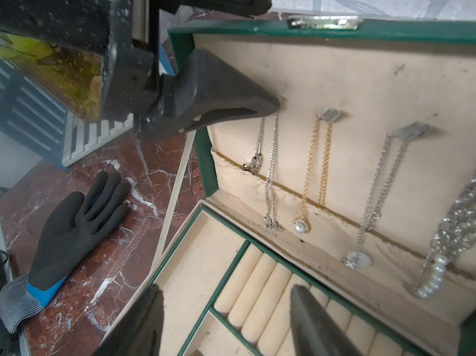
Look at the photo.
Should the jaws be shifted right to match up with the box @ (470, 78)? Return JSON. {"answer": true}
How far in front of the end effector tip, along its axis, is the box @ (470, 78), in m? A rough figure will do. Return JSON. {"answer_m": 0.04}
